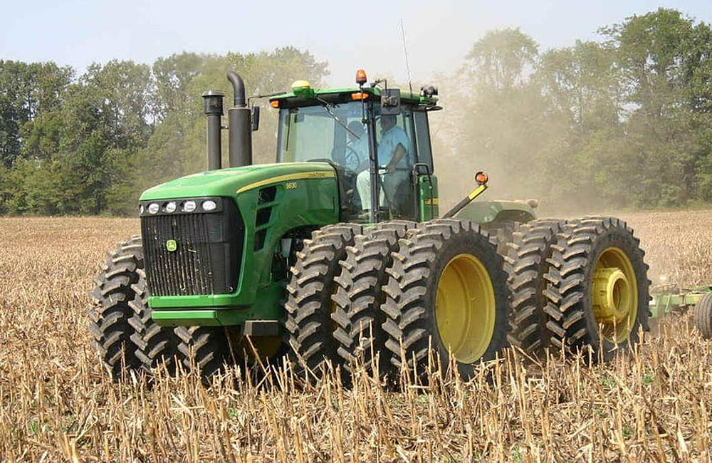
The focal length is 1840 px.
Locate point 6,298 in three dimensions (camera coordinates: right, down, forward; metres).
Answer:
(-4.85, 0.92, 25.47)

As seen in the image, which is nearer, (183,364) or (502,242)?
(183,364)

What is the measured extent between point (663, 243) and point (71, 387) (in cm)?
2536

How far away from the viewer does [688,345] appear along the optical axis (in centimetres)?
1355

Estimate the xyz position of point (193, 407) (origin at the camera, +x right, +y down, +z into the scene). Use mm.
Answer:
(-841, 911, 9500)

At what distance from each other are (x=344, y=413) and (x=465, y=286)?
14.5 feet

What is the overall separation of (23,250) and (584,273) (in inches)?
1457

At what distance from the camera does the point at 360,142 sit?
50.6 feet

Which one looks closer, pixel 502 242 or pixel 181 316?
pixel 181 316

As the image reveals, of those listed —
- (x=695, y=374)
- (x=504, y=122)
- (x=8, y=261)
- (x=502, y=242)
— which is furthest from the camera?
(x=504, y=122)

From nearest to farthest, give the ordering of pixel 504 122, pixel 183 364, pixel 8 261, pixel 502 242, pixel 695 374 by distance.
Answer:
1. pixel 695 374
2. pixel 183 364
3. pixel 502 242
4. pixel 8 261
5. pixel 504 122

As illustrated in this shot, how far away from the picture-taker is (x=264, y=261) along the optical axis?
13445mm

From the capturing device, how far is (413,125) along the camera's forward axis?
16531mm

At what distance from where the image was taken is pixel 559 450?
8750mm

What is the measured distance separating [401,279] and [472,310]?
1.81m

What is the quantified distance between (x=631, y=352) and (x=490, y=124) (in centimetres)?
3695

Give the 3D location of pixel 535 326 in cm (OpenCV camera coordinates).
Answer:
(146, 77, 1489)

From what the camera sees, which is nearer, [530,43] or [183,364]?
[183,364]

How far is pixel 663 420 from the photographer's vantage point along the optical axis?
31.2ft

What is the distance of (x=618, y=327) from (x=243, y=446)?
7298mm

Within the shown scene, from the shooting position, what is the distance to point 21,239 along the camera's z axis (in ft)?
213

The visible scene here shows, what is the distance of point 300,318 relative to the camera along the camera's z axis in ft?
42.0

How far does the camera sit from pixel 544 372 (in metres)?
11.9
